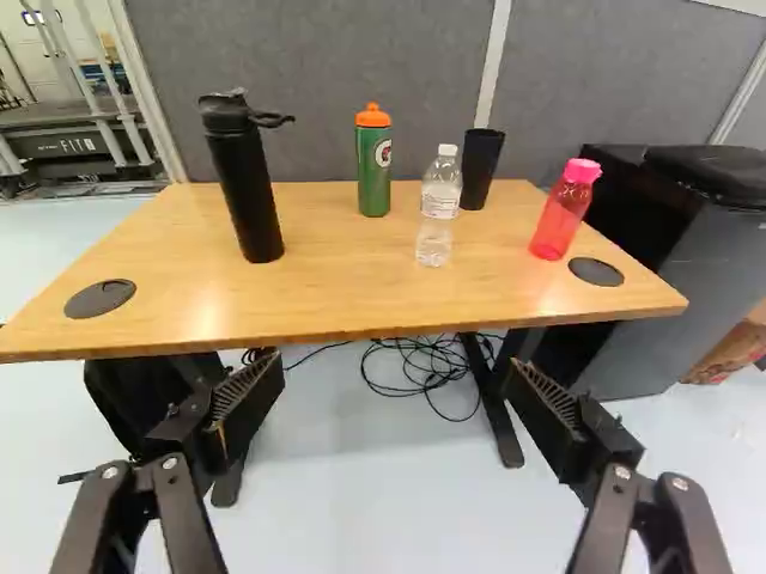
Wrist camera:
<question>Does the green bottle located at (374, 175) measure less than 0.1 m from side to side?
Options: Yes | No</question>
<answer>Yes</answer>
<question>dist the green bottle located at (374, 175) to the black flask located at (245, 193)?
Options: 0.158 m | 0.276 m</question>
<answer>0.276 m</answer>
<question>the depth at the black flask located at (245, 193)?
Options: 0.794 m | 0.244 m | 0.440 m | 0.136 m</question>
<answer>0.440 m</answer>
